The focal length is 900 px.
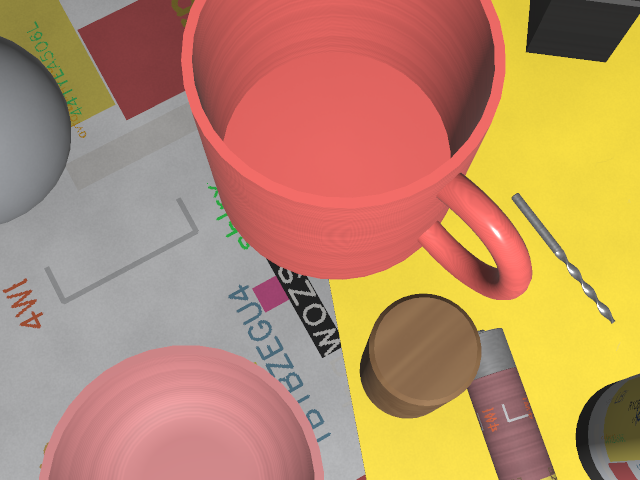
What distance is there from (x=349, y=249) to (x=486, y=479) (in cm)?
9.5

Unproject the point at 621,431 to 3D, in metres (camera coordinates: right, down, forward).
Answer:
(0.089, 0.056, 0.266)

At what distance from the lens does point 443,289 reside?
1.069 feet

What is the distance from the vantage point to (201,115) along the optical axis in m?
0.248

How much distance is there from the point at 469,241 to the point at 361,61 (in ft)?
0.262

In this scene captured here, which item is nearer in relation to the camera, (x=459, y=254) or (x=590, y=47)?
(x=459, y=254)

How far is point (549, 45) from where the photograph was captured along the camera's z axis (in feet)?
1.119

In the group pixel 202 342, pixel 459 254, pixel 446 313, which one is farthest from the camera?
pixel 202 342

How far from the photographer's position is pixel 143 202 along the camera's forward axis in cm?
33.5

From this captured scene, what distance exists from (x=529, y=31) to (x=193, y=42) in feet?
0.492

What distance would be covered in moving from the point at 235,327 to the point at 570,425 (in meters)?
0.122

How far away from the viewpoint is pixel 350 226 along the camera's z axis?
25.8 cm

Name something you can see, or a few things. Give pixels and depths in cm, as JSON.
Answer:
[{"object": "mug", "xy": [353, 131], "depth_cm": 33.7}, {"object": "cylinder", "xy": [419, 356], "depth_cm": 26.2}]

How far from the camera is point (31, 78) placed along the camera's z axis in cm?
29.1

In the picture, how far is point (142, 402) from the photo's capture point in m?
0.306

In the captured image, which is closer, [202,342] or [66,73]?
[202,342]

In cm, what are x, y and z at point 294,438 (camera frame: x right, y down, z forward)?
(-0.8, 6.5, 29.6)

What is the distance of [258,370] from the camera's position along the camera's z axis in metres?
0.293
